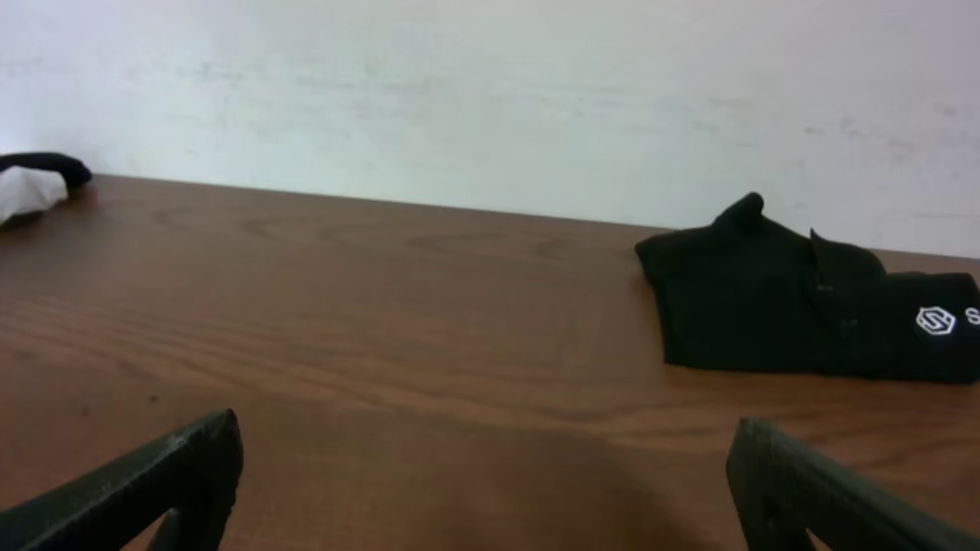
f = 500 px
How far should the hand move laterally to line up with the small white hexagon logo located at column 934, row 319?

Right: 12.8 inches.

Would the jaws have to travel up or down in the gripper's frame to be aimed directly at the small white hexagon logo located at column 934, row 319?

Down.

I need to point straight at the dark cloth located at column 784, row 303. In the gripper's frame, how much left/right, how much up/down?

Right: 9.5 inches, then down: 4.7 inches.

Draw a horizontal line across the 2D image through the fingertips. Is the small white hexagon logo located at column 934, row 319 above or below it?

Above.

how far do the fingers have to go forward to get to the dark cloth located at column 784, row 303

11.3 inches.

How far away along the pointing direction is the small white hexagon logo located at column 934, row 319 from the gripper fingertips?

9.5 inches.

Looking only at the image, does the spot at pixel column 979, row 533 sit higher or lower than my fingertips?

Lower.

